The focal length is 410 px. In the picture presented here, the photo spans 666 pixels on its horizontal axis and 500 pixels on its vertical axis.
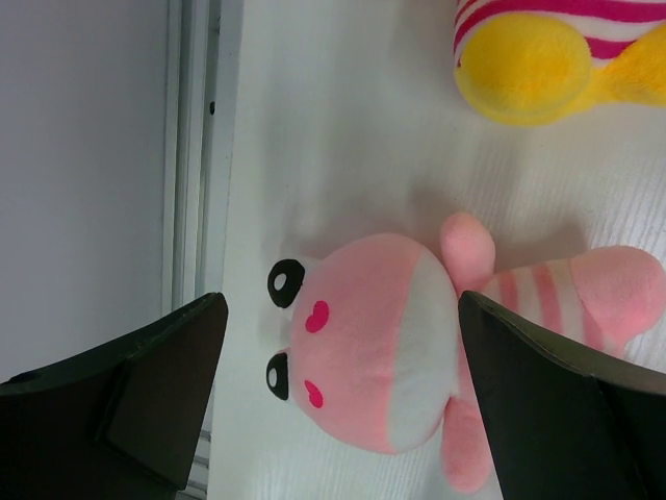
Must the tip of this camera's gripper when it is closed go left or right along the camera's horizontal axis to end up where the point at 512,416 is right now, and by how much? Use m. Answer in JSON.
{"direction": "right", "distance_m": 0.043}

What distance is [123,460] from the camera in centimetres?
8.2

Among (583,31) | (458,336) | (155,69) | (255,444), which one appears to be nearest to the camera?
(583,31)

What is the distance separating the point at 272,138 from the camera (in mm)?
251

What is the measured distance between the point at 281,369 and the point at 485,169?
16.5cm

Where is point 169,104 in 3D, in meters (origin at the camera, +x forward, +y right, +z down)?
(0.300, -0.126, -0.108)

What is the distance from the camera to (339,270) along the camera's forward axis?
0.206 meters

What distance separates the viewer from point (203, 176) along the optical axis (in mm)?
297

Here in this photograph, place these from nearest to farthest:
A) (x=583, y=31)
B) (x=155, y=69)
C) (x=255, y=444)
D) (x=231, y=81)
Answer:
1. (x=583, y=31)
2. (x=231, y=81)
3. (x=155, y=69)
4. (x=255, y=444)

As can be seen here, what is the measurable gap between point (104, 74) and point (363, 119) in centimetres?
16.4

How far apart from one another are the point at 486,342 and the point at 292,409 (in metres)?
0.217

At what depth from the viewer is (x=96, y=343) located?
295 millimetres

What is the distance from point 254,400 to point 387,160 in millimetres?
202

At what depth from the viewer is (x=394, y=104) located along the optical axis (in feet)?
0.756

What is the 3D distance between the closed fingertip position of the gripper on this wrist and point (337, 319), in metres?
0.045

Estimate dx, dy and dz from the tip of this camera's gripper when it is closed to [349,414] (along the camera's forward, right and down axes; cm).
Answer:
(4.4, 0.4, 5.8)

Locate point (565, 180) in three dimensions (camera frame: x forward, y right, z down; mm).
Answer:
(220, 124, -38)

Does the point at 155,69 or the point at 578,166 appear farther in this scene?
the point at 155,69

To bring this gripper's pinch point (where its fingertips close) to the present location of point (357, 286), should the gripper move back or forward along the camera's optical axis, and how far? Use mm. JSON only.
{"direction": "forward", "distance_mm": 46}

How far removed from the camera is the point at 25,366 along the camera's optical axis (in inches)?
9.52

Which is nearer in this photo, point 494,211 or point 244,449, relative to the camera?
point 494,211

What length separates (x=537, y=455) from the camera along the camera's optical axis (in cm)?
8.9

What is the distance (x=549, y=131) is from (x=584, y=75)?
81 mm

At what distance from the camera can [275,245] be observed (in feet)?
0.884

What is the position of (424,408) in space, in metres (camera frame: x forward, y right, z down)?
(0.193, 0.041, 0.075)

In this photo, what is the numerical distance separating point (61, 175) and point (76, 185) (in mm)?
12
